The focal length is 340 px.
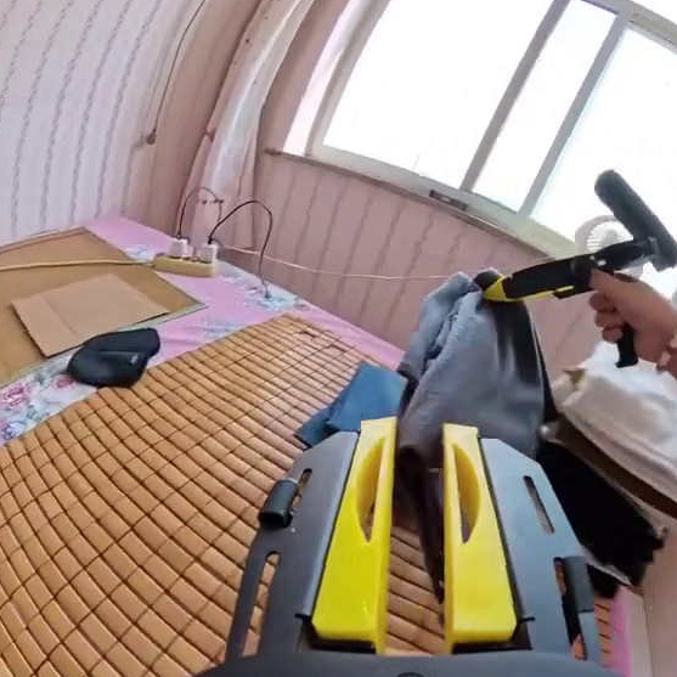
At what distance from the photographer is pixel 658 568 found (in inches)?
32.14

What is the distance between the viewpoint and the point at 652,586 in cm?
78.4

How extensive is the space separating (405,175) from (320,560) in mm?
1689

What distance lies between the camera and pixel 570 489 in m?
0.397

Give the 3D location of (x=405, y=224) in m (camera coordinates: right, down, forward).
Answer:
(0.259, -0.485, 1.398)

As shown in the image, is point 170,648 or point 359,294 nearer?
point 170,648

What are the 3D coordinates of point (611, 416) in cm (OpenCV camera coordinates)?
(34.8, 8.5, 33.4)

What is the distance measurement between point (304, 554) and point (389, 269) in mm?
1470

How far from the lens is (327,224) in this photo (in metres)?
1.564

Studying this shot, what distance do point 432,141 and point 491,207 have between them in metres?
0.416

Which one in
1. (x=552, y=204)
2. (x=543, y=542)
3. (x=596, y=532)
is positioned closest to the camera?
(x=543, y=542)

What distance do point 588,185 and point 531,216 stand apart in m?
0.288

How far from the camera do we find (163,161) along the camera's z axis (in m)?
1.516

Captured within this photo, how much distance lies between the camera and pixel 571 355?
3.905ft

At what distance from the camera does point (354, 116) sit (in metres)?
1.561

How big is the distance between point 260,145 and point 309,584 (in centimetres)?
190.2

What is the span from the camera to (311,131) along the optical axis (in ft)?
5.366

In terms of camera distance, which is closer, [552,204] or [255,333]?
[255,333]

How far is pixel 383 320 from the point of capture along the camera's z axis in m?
1.550

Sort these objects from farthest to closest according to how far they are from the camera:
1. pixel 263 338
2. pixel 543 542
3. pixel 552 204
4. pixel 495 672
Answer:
pixel 552 204, pixel 263 338, pixel 543 542, pixel 495 672

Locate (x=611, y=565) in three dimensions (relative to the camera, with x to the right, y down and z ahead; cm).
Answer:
(41.4, 33.8, 32.5)

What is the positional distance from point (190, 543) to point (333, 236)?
4.631 feet
